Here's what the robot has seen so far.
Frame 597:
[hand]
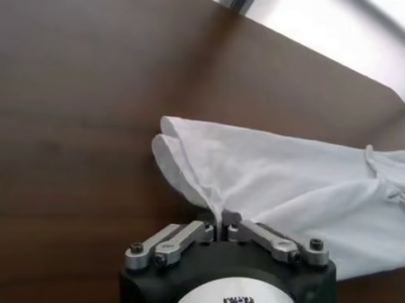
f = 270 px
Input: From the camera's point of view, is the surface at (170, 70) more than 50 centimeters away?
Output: nope
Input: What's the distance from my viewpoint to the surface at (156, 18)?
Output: 39.5 centimeters
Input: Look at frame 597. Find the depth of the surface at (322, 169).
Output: 36.9 centimeters
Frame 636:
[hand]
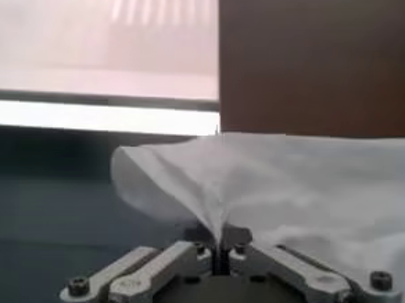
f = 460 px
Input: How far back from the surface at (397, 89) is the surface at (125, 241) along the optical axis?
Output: 72.1 centimeters
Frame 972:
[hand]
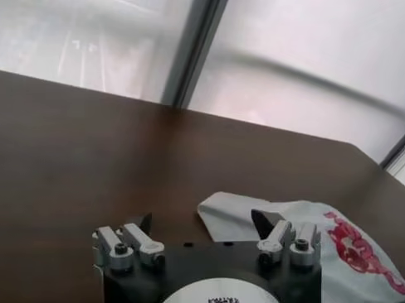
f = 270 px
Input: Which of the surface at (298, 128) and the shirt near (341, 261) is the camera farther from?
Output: the surface at (298, 128)
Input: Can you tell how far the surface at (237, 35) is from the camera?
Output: 83.0 centimeters
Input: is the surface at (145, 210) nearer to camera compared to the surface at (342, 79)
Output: yep
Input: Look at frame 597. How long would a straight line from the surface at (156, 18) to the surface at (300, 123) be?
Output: 27.1 centimeters
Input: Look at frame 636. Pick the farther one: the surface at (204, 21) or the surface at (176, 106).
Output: the surface at (176, 106)
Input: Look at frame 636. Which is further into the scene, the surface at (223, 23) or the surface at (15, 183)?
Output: the surface at (15, 183)
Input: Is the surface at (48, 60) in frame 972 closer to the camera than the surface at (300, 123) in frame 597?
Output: nope
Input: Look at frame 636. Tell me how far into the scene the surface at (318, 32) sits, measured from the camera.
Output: 43.8 centimeters
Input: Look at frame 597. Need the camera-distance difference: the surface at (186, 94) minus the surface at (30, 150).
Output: 12.8 centimeters
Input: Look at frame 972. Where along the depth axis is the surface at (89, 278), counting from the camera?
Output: 27.8 centimeters
